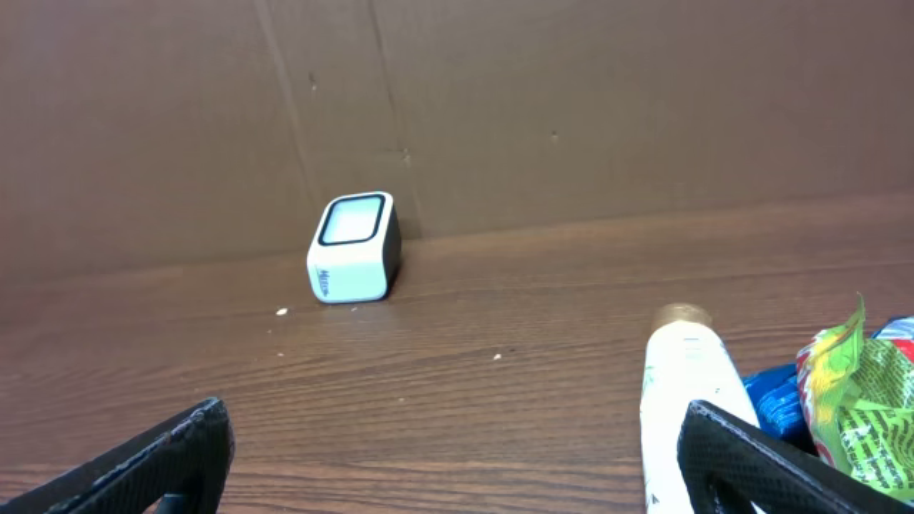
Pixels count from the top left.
How far left or right of the fingertips is the green packet (inches)?
Answer: right by 7.7 inches
What is the remaining forward travel for the fingers to reach the green packet (inches)?
Answer: 4.3 inches
